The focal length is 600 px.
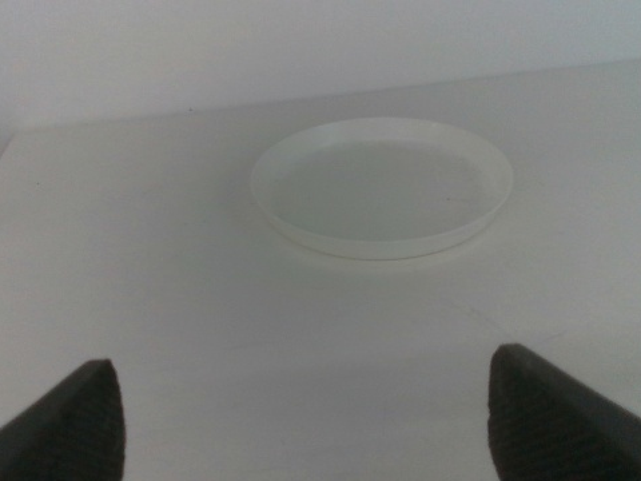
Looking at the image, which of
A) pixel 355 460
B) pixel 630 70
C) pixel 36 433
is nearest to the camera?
pixel 36 433

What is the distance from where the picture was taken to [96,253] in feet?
1.352

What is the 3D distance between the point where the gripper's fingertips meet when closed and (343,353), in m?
0.203

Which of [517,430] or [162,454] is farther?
[162,454]

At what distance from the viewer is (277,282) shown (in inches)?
14.68

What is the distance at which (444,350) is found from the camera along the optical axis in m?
0.316

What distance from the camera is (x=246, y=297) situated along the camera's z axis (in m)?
0.364

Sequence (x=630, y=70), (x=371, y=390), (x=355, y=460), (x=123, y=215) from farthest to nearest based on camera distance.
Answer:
(x=630, y=70)
(x=123, y=215)
(x=371, y=390)
(x=355, y=460)

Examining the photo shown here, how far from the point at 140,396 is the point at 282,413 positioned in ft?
0.244

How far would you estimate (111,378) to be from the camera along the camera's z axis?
10.9 centimetres

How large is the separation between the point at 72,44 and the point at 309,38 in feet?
0.724

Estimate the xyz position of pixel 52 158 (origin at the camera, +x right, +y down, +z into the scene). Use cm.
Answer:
(-24.3, -7.5, 54.3)

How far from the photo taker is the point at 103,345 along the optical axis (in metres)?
0.336

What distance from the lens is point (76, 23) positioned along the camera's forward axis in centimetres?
54.8

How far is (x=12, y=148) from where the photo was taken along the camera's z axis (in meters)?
0.567

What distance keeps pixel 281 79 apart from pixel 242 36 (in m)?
0.055

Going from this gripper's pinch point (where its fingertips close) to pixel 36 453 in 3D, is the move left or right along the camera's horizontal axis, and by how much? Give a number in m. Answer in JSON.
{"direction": "left", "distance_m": 0.038}

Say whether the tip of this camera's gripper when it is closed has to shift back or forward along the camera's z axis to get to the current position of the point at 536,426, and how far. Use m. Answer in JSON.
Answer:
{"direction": "back", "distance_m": 0.019}

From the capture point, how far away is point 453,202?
429 millimetres

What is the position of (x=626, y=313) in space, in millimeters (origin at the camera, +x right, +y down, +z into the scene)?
(163, 39, 330)

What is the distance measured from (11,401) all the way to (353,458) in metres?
0.178

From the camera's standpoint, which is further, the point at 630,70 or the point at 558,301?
the point at 630,70

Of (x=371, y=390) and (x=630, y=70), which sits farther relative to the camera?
(x=630, y=70)

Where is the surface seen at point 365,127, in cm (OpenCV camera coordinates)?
(3.8, -9.6, 51.5)

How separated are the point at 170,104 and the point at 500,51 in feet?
1.088

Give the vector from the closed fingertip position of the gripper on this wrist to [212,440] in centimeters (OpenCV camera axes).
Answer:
(-4.9, 6.3, 15.9)

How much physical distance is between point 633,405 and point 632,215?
0.167 m
